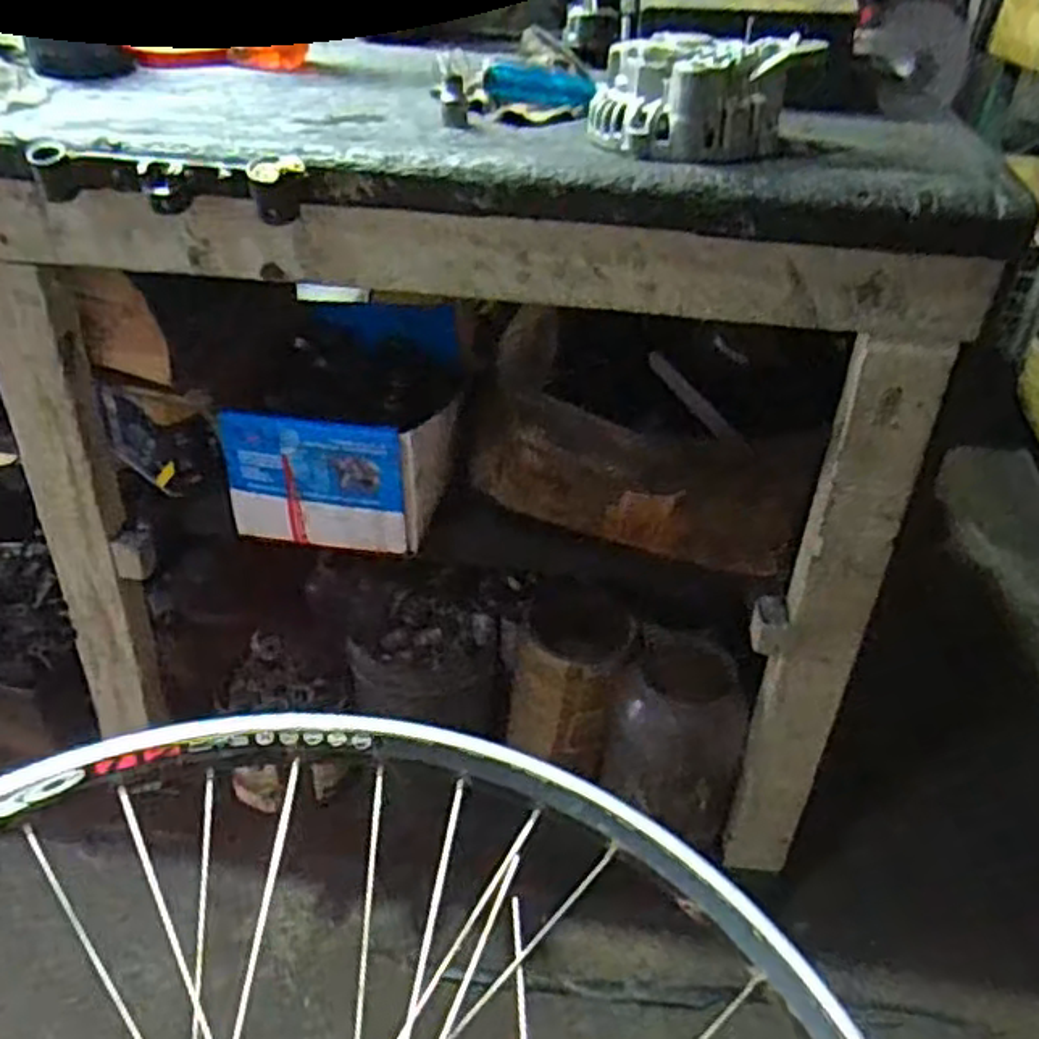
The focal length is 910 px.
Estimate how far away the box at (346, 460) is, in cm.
99.3
